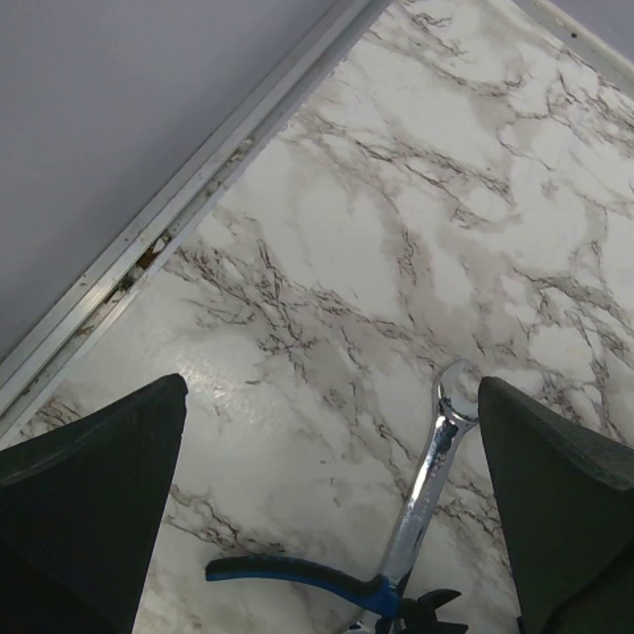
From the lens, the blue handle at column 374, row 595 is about 0.304m away.
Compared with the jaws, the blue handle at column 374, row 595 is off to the right.
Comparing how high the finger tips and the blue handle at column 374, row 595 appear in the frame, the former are higher.
